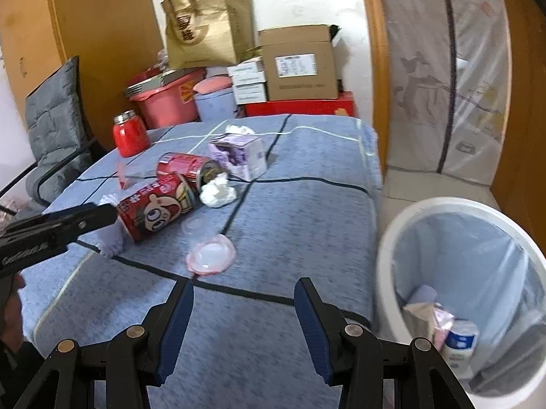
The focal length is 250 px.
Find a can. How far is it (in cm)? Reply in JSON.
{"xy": [158, 204], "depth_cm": 25.4}
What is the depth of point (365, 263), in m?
0.189
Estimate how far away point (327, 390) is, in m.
0.120
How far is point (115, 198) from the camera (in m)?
0.317
